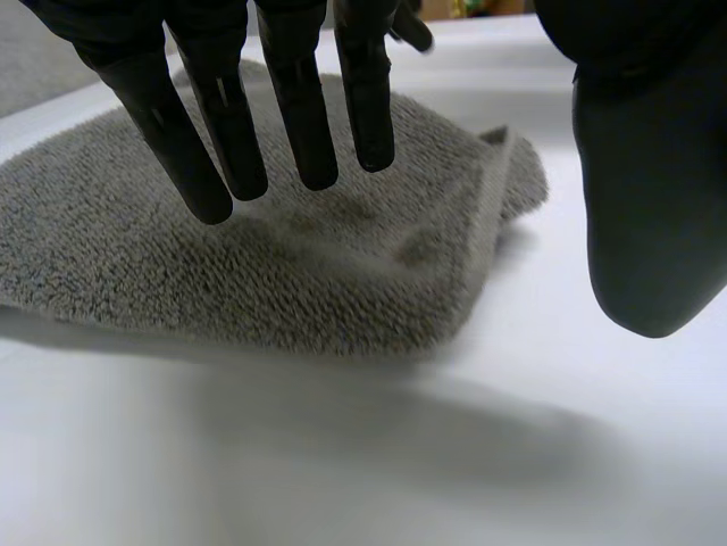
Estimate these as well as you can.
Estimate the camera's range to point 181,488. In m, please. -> 0.193 m
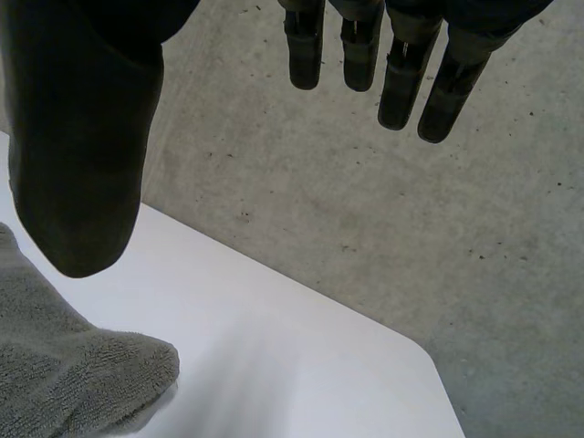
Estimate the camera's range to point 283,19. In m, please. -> 0.628 m
